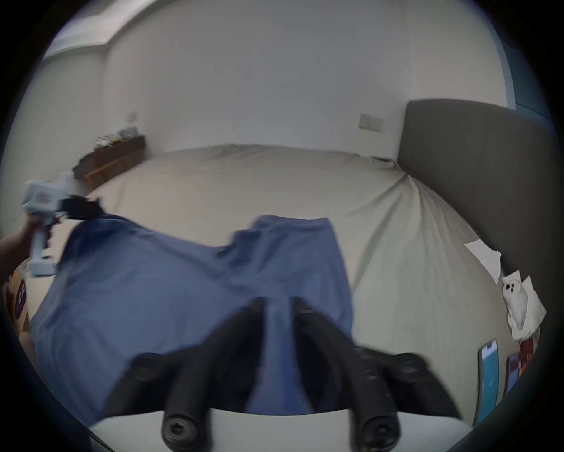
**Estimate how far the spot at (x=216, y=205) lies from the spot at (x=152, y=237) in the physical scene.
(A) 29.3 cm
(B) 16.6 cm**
B

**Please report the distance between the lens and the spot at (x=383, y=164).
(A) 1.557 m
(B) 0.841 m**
B

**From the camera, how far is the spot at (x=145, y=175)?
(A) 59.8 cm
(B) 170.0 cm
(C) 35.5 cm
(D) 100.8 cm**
A

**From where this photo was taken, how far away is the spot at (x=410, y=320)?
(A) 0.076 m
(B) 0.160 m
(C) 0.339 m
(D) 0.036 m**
B

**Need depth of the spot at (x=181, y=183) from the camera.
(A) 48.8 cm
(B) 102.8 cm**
A

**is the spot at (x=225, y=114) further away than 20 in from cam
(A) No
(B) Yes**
B

